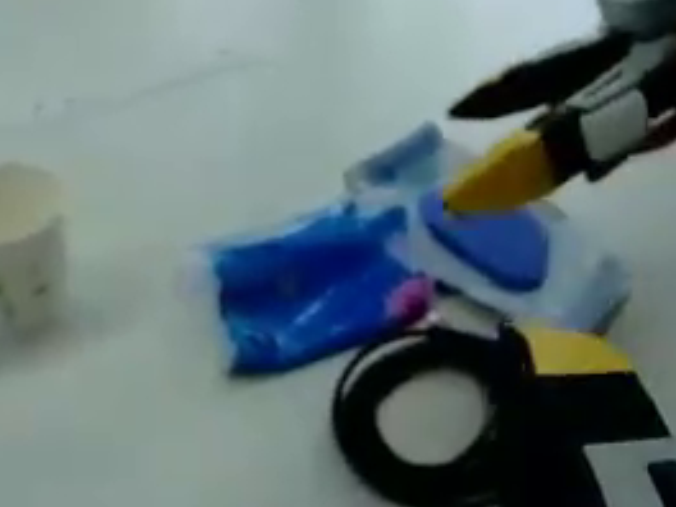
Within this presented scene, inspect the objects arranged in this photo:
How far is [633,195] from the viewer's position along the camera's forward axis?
44.7 centimetres

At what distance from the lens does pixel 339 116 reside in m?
0.50

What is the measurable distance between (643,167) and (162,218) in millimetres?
453

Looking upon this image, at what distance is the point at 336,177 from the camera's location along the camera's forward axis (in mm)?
428

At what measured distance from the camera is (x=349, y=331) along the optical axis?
0.31m

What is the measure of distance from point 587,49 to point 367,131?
248mm

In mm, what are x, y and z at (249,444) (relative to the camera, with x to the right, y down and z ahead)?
(-37, 95, 257)

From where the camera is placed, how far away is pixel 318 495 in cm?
24.2

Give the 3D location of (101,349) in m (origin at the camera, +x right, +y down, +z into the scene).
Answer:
(-0.126, 0.058, 0.280)

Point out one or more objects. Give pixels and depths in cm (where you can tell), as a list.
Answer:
- clear pouch (518, 252)
- coiled black cable (423, 413)
- blue pack (305, 288): 31.7 cm
- large white table (183, 93): 50.2 cm
- paper cup (8, 239)

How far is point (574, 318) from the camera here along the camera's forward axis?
31.6 centimetres

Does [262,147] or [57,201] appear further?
[262,147]

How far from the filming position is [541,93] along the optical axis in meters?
0.29

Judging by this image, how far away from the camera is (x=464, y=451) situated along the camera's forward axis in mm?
264

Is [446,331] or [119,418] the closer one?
[119,418]

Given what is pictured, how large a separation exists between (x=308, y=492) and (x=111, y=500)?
89 mm

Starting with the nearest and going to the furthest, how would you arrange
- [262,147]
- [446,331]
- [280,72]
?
[446,331], [262,147], [280,72]

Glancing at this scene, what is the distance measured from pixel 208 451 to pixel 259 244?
0.383 feet
